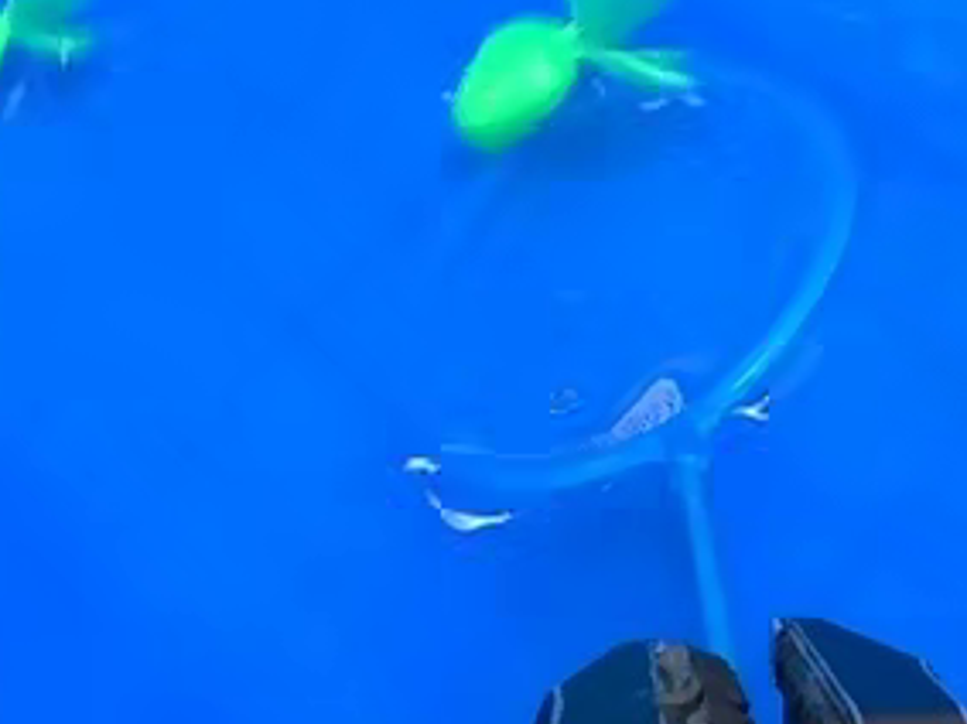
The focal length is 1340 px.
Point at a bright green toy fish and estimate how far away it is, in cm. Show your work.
Location: (527, 66)
Opposite edges: (468, 63), (664, 1)
Size in pixels = sqrt((664 - 468)^2 + (63 - 1)^2) = 206 px
Actual size ≈ 3.0 cm
Depth = focal length * actual size / size in pixels = 1340 * 3.0 / 206 = 19.5 cm
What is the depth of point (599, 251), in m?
0.181
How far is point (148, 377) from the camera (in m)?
0.207
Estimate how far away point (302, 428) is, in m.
0.192
